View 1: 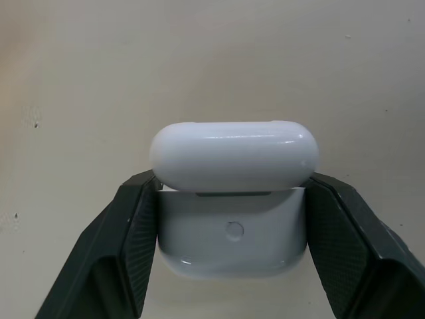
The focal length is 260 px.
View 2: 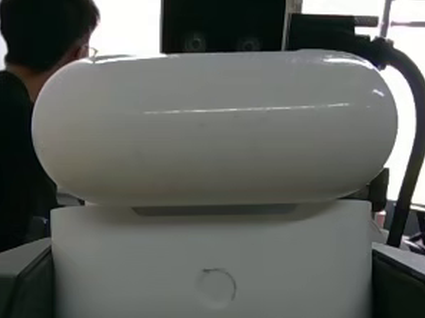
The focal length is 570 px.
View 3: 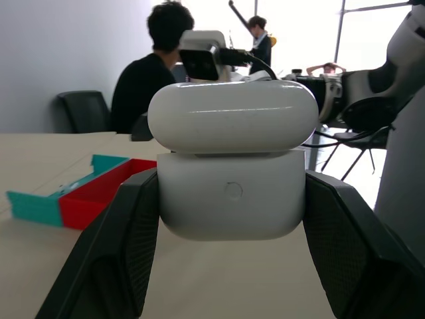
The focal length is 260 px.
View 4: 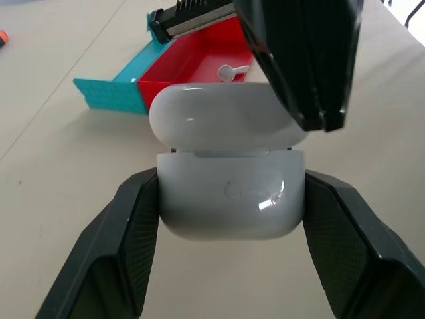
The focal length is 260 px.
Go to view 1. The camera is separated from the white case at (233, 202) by 82 millimetres.
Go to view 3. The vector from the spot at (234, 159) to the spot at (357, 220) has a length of 39 millimetres.
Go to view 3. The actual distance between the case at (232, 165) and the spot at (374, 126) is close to 362 millimetres.
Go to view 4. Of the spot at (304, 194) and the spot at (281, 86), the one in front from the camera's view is the spot at (281, 86).
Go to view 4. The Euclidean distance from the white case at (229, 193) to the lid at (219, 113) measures 25 millimetres.
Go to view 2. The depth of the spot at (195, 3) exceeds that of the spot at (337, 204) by 122 millimetres.
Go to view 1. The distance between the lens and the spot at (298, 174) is 73 millimetres.
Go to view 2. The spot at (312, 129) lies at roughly 79 millimetres from the camera.
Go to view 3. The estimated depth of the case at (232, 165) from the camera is 84 millimetres.
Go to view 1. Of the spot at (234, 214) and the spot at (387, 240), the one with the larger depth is the spot at (234, 214).
